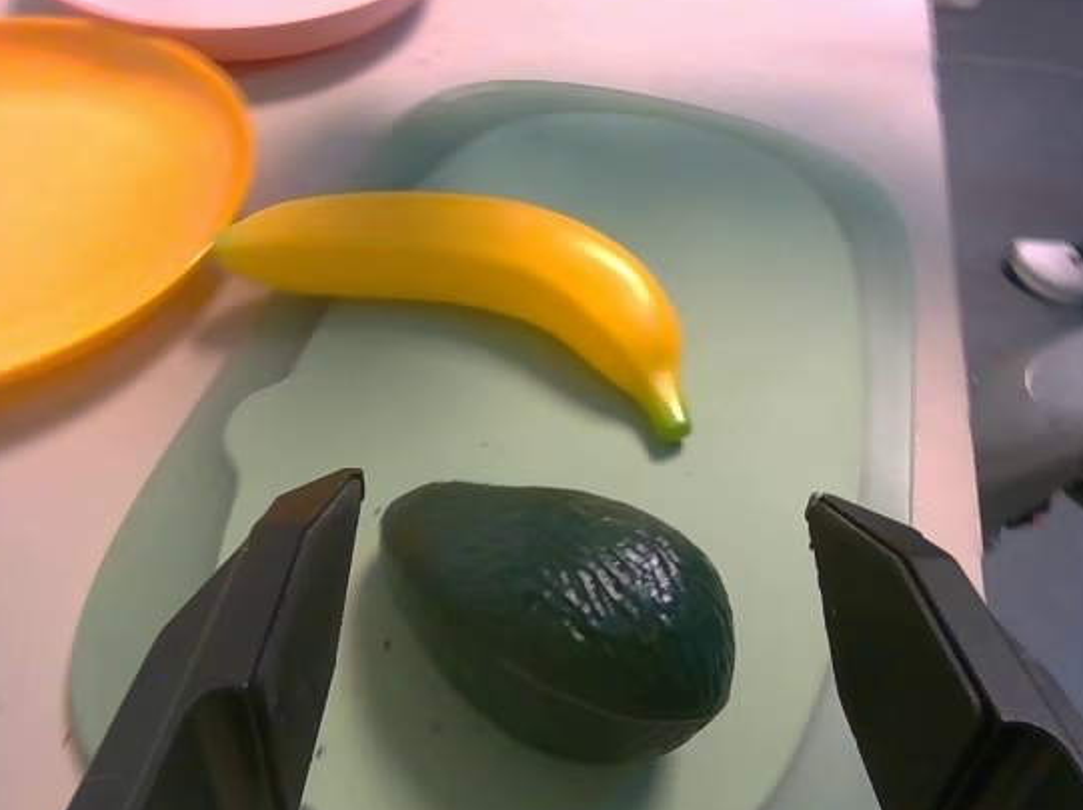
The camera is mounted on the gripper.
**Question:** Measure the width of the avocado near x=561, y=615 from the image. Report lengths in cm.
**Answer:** 7.4 centimetres

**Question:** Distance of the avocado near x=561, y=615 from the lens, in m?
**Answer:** 0.163 metres

